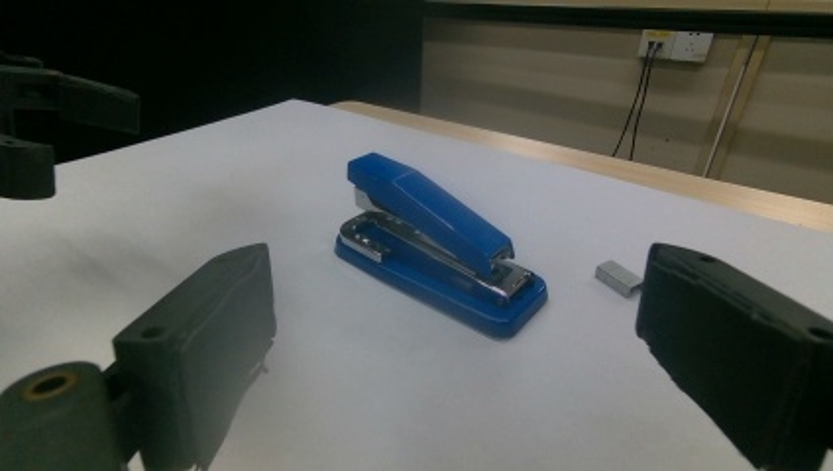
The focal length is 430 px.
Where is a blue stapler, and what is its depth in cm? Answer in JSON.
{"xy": [417, 240], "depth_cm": 24.9}
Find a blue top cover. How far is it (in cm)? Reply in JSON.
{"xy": [399, 191], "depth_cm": 24.2}
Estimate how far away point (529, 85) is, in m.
1.438
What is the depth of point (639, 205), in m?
0.323
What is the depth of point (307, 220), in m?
0.321
